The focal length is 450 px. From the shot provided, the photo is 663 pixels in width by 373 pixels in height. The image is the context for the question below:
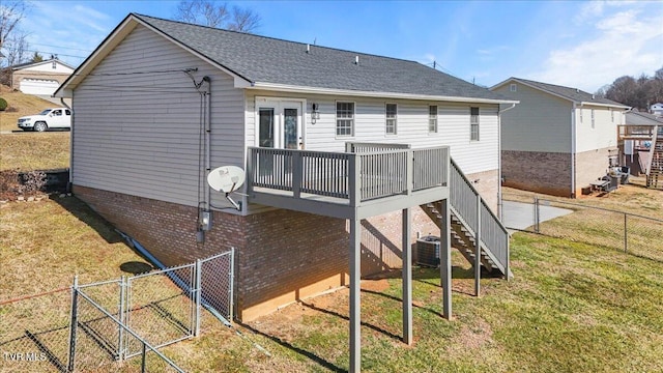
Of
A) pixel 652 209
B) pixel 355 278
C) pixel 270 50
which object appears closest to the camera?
pixel 355 278

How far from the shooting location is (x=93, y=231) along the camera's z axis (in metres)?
12.6

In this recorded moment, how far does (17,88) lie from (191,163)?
43886 millimetres

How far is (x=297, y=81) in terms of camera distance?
10422mm

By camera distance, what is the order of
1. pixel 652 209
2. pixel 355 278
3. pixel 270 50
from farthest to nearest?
pixel 652 209 > pixel 270 50 > pixel 355 278

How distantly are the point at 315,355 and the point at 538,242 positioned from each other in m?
11.7

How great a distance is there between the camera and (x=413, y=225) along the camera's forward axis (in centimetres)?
1519

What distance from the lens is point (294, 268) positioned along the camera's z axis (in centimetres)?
1116

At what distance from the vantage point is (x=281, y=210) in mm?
10711

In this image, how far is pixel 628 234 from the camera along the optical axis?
61.4 feet

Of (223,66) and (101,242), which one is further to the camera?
(101,242)

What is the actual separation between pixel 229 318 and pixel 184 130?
4587mm

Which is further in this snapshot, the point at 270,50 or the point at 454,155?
the point at 454,155

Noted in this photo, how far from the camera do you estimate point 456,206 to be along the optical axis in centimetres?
1180

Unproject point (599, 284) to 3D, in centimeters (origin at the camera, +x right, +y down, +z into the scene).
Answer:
(777, 284, 1309)

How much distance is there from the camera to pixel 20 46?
51.2 m

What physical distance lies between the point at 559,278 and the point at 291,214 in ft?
27.9

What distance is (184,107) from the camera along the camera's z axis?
429 inches

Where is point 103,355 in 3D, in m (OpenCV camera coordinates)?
(-4.12, 3.06, 8.13)

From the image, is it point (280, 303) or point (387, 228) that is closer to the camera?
point (280, 303)

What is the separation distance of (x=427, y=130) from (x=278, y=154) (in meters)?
7.45

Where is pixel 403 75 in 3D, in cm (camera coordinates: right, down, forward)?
(268, -415, 1678)

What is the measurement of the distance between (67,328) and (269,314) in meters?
4.11
